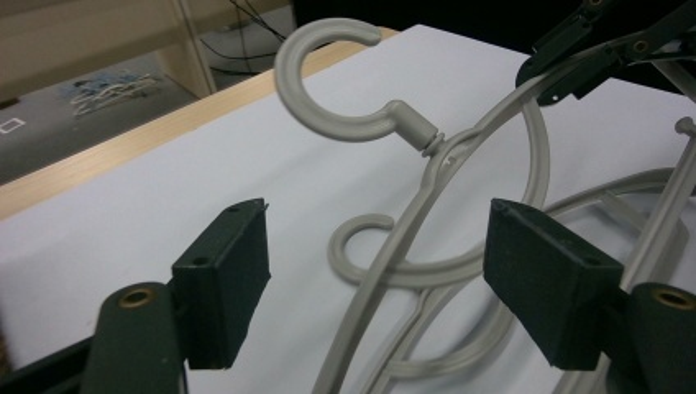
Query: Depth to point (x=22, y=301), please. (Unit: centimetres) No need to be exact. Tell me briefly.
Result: Looking through the camera, point (x=22, y=301) is about 25 centimetres away.
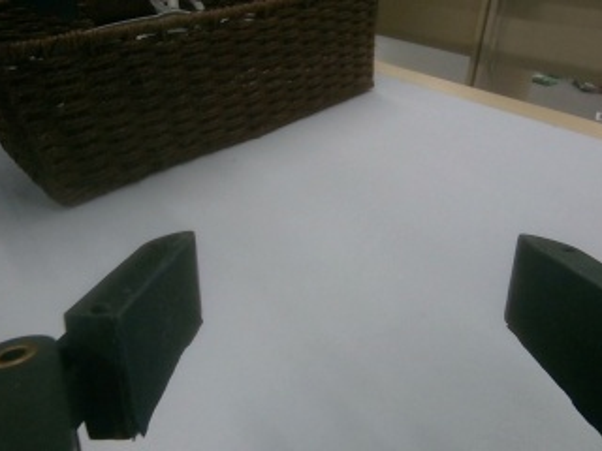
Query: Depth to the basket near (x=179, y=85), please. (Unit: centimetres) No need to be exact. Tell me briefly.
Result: Looking through the camera, the basket near (x=179, y=85) is about 35 centimetres away.
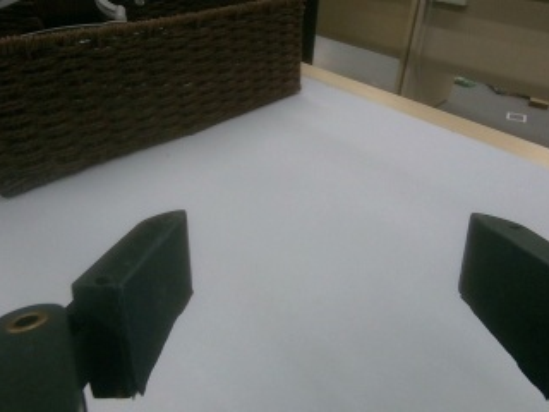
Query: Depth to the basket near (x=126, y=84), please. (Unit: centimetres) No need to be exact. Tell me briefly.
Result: Looking through the camera, the basket near (x=126, y=84) is about 36 centimetres away.
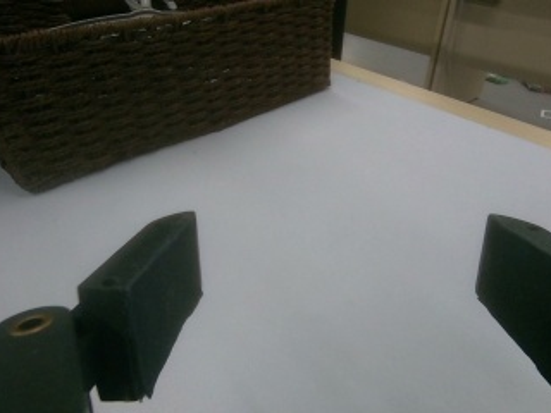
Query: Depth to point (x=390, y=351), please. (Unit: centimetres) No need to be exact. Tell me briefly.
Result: Looking through the camera, point (x=390, y=351) is about 21 centimetres away.
